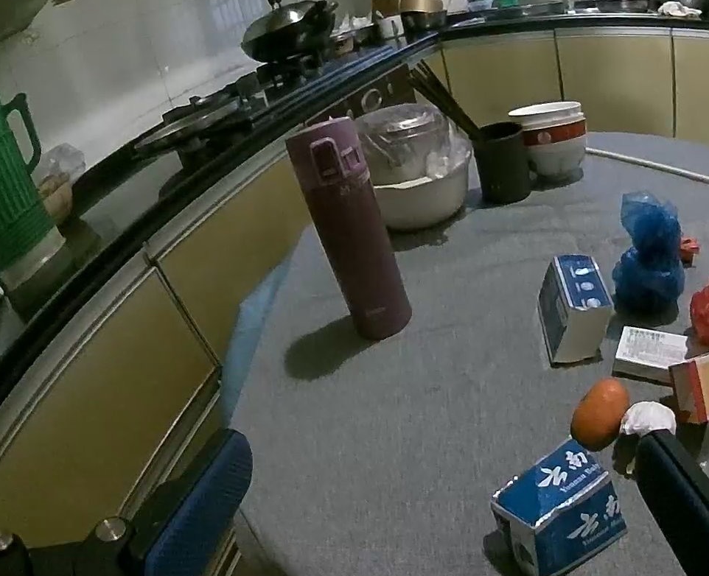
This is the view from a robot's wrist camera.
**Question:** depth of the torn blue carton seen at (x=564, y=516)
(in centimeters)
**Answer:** ~21.1 centimeters.

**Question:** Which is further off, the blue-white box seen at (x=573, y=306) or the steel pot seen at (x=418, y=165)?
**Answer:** The steel pot.

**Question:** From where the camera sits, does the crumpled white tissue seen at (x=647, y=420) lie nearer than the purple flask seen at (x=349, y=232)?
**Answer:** Yes.

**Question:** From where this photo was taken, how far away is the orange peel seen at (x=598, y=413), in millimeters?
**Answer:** ~290 millimeters.

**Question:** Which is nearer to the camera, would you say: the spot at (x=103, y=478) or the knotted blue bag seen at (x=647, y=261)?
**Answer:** The knotted blue bag seen at (x=647, y=261).

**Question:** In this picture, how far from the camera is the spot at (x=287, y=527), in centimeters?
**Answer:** ~32.9 centimeters.

